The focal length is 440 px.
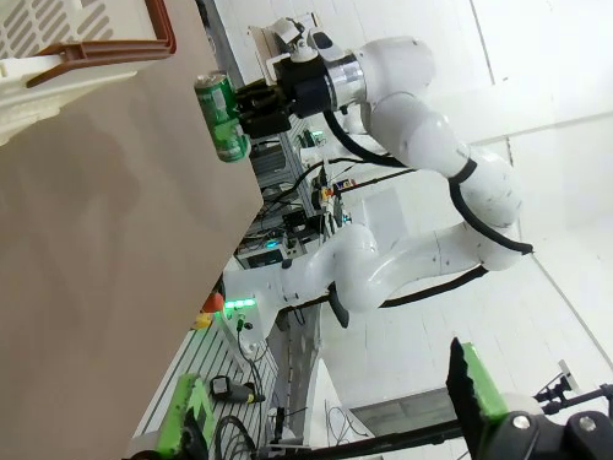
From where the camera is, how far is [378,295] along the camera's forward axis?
0.950 m

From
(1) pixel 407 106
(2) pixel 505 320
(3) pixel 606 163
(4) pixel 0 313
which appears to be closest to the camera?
(4) pixel 0 313

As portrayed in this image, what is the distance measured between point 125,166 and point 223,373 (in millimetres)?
578

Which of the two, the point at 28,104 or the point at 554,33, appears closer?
the point at 28,104

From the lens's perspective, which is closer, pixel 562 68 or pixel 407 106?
pixel 407 106

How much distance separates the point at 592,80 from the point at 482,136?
1.399m

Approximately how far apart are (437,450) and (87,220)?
2841 millimetres

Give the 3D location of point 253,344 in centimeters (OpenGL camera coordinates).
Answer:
(-13.6, -28.8, -109.6)

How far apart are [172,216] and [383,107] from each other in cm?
36.5

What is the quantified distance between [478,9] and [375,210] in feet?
7.805

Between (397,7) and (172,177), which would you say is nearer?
(172,177)

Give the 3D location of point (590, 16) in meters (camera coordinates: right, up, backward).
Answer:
(2.856, 2.212, -3.484)

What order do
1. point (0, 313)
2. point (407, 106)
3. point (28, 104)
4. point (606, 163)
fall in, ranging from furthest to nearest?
1. point (606, 163)
2. point (407, 106)
3. point (0, 313)
4. point (28, 104)

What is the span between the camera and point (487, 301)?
394.2 centimetres

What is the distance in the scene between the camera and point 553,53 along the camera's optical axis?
3.757 metres

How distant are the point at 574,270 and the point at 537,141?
138.8cm

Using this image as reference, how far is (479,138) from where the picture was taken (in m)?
4.283

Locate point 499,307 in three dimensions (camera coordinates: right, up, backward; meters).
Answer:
(1.785, -0.694, -3.795)

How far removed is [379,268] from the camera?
939 mm

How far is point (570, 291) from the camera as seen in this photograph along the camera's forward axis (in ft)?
11.492

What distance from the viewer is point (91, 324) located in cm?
42.5

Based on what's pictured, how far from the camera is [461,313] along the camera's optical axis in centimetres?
395.8

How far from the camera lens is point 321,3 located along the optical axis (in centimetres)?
398.0
